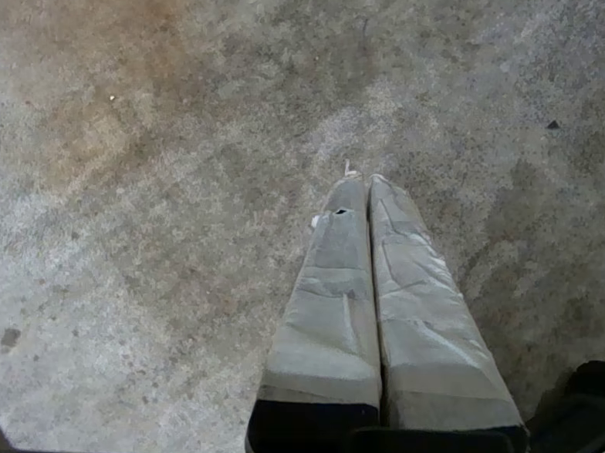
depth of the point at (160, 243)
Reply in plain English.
The point at (160, 243) has a depth from the camera of 22.7 in.
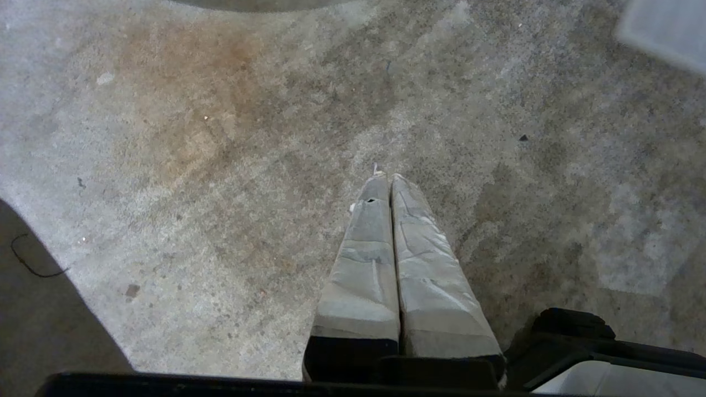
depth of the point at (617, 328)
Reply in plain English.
The point at (617, 328) has a depth from the camera of 22.8 in.
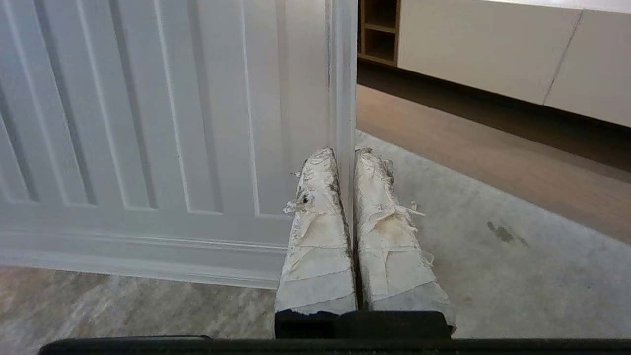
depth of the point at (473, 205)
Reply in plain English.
The point at (473, 205) has a depth from the camera of 36.0 in.
